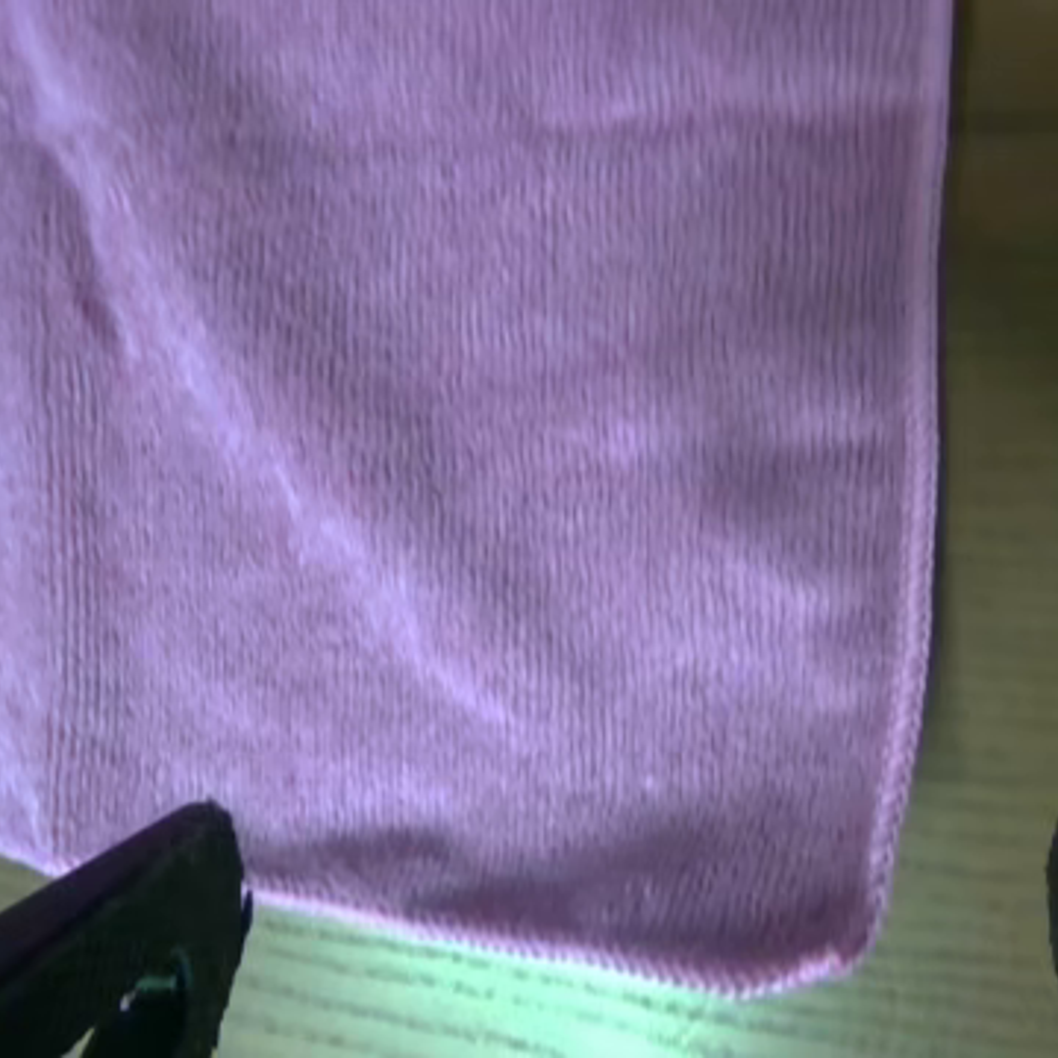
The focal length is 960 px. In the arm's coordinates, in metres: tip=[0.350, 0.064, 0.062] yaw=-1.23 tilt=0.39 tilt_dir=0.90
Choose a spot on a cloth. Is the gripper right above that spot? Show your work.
Cloth: pixel (318, 351)
Where the gripper would land: (720, 691)
Offset right in the image ≈ -0.072 m
Offset up in the image ≈ 0.057 m
Image right, in the arm's axes = (cos(yaw), sin(yaw)) = (cos(-1.23), sin(-1.23)) = (0.334, -0.942)
Image up, in the arm's axes = (-sin(yaw), cos(yaw)) = (0.942, 0.334)
Move = offset right × image right + offset up × image up = -0.072 × (0.334, -0.942) + 0.057 × (0.942, 0.334) = (0.030, 0.087) m
Goal = tip + move = (0.350, 0.064) + (0.030, 0.087) = (0.380, 0.151) m
Distance to move = √(0.030² + 0.087²) = 0.092 m
Lined up (within 0.02 m)? 0.092 ≥ 0.02, so no
